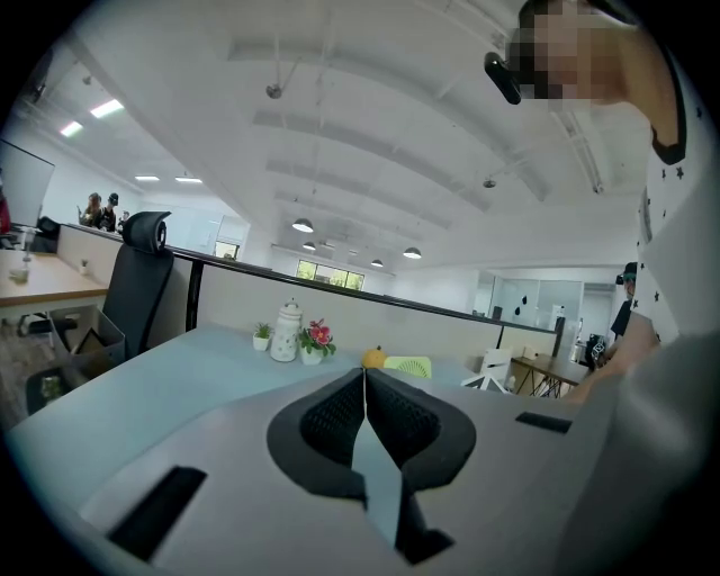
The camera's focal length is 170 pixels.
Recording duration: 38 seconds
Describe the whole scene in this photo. This is a wide-angle view of a bright, open office with white walls and ceiling, where black gripper fingers reach over a pale blue table holding potted plants and a white container. A person in a star-patterned white top is close by on the right, and other people are visible in the background. Low partitions, desks and chairs fill the rest of the room.
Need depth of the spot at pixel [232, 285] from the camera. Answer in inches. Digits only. 23.1
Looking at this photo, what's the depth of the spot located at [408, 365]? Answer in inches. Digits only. 14.2
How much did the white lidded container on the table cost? The photo can't show what the white container cost, so I can't tell.
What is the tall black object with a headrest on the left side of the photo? It is an office chair.
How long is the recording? The recording is 38 seconds long.
